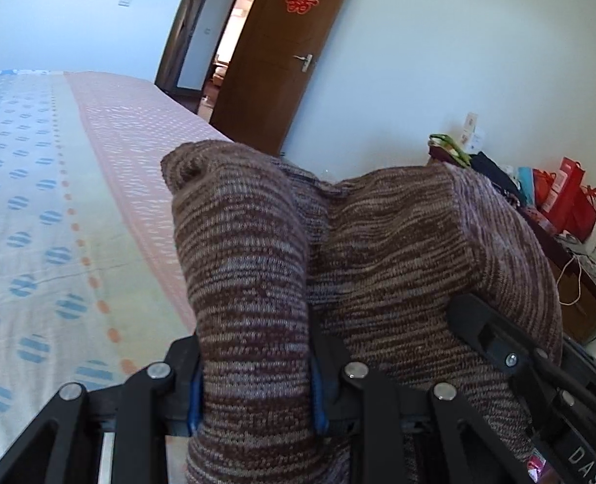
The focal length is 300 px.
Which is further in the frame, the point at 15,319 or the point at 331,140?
the point at 331,140

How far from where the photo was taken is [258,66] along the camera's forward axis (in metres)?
2.256

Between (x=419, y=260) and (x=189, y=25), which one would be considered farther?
(x=189, y=25)

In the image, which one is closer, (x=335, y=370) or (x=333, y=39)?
(x=335, y=370)

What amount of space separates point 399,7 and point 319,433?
2.312 metres

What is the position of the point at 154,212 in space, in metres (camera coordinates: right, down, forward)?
(-0.186, -0.039, 0.357)

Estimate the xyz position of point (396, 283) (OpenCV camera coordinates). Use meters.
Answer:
(0.040, 0.017, 0.117)

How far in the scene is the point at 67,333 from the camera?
17.8 centimetres

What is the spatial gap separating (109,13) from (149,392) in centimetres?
231.1

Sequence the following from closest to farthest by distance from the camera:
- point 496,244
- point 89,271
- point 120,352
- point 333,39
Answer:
point 496,244
point 120,352
point 89,271
point 333,39

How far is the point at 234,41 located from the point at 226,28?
251 millimetres

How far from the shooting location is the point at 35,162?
312 mm

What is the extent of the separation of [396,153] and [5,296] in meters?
1.979

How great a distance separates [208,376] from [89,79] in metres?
1.210

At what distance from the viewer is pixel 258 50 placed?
87.09 inches

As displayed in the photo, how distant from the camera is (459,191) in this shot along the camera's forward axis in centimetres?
13.1

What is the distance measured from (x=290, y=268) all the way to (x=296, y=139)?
236.1 cm

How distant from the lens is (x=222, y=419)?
6.4 centimetres

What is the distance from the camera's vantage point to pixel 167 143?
0.550 m

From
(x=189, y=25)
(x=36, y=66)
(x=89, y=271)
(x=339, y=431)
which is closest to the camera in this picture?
(x=339, y=431)

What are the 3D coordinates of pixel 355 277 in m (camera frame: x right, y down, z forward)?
(0.024, 0.015, 0.123)

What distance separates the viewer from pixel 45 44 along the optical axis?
1059 millimetres

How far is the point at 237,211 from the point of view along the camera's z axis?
90 mm
